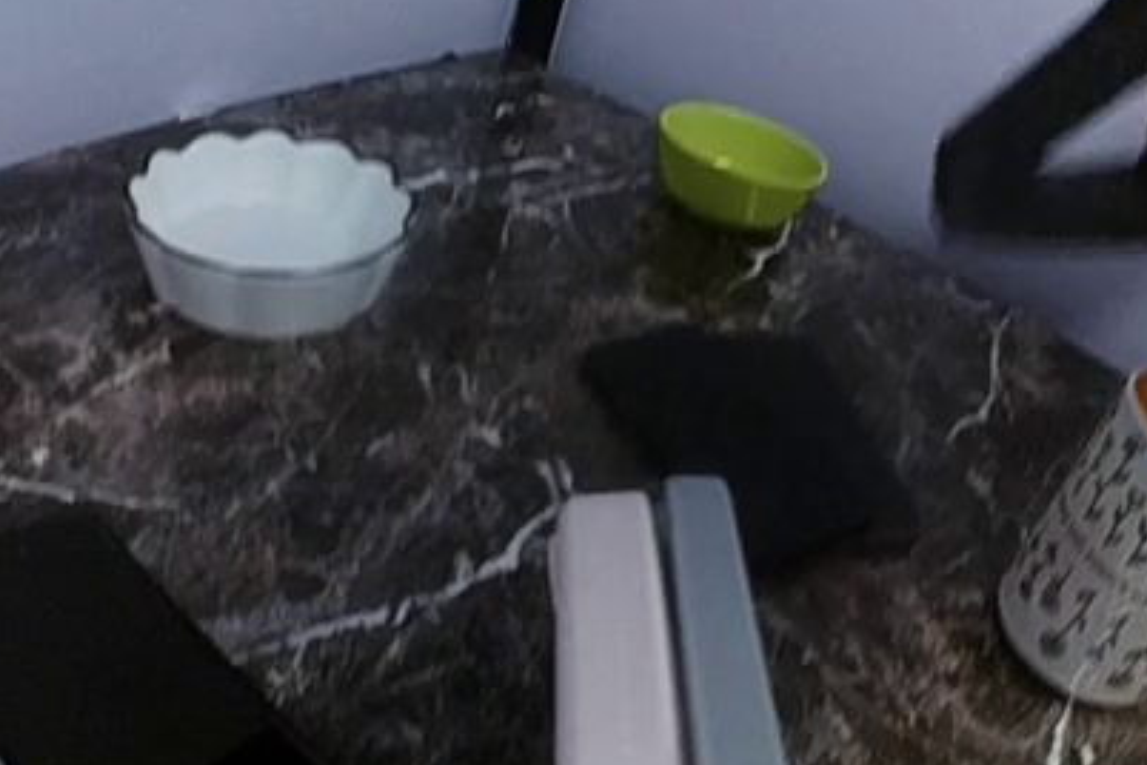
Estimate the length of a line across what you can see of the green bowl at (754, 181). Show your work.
Real size ≈ 9.9 cm
Opposite edges: (660, 144), (812, 194)
Apparent size = sqrt((812 - 660)^2 + (194 - 144)^2) = 160 px
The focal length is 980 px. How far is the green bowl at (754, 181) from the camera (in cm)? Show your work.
Depth = focal length * real size / apparent size = 980 * 9.9 / 160 = 60.6 cm
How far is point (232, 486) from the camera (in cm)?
33.7
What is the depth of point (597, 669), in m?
0.09
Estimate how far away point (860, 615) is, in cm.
37.5
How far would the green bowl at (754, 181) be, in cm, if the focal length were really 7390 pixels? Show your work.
Depth = focal length * real size / apparent size = 7390 * 9.9 / 160 = 457.3 cm
